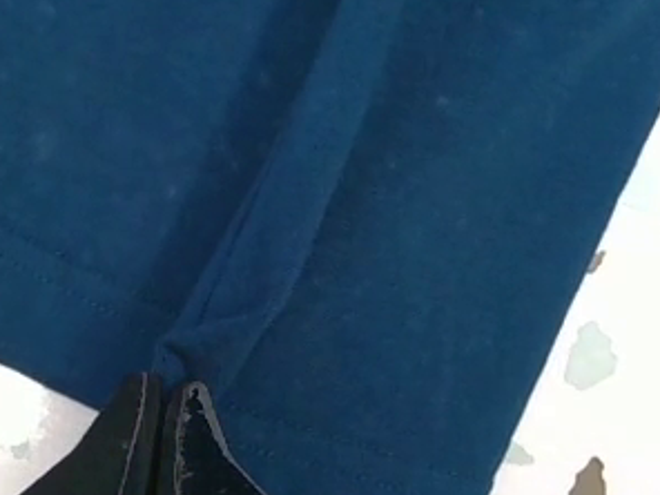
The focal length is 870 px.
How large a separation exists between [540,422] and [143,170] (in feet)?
0.346

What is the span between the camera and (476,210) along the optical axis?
0.194 metres

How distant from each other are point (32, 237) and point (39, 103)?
29 millimetres

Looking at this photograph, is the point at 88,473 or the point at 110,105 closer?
the point at 88,473

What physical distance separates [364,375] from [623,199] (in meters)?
0.069

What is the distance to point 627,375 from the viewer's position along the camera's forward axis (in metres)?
0.205

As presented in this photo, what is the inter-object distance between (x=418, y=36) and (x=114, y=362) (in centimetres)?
9.7

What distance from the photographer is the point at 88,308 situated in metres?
0.188

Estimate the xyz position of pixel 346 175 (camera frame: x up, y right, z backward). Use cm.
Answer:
(1.6, 0.3, -19.0)

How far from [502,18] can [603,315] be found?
2.73 inches

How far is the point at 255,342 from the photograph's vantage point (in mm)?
188

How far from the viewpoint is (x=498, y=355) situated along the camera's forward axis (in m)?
0.199

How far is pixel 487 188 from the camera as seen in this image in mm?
194

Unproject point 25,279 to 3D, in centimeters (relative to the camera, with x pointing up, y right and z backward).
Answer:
(-0.7, -6.8, -18.6)

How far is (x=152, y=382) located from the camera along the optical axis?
0.139m

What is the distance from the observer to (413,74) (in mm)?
190

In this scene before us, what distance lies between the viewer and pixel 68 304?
188mm

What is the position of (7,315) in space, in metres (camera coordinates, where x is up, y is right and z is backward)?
(-0.015, -0.072, -0.186)

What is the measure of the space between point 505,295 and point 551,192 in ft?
0.080

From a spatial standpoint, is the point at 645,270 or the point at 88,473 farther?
the point at 645,270

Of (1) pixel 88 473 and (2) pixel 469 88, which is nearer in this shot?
(1) pixel 88 473
